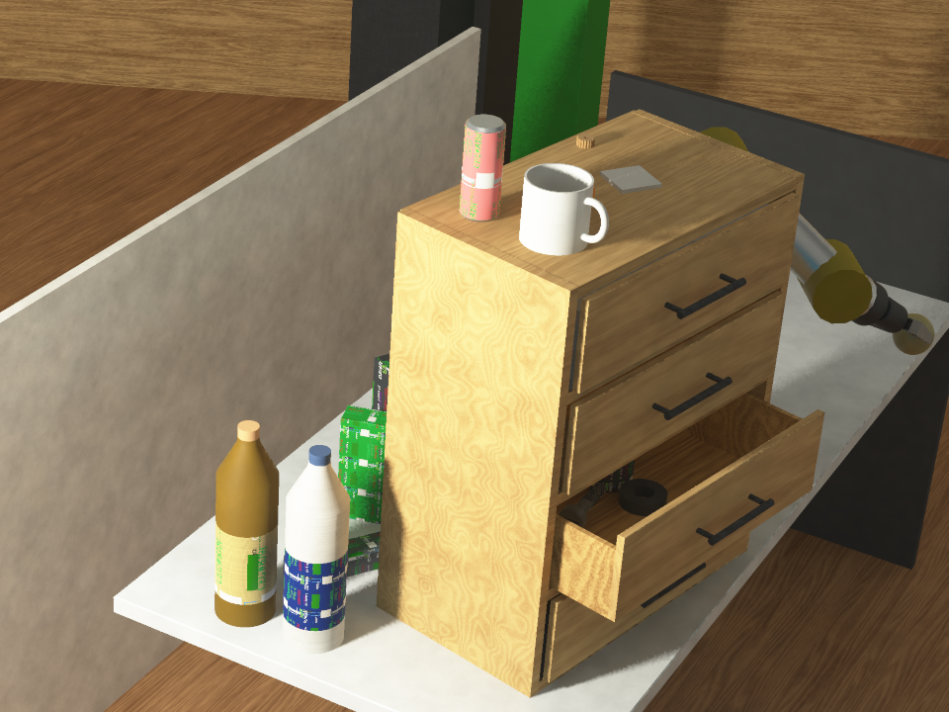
The bottle located at (246, 532) sits 3.1m from the camera.
Measured point to point, the bottle located at (246, 532) and the can located at (482, 167) are 0.6m apart.
In the real scene, the spot at (560, 158) and the spot at (374, 35) are separated by 2.3m, point to point.
Judging by eye, the can located at (482, 167) is 2.9m from the camera.
In this image, the depth of the spot at (327, 704) is roughly 4.0m.
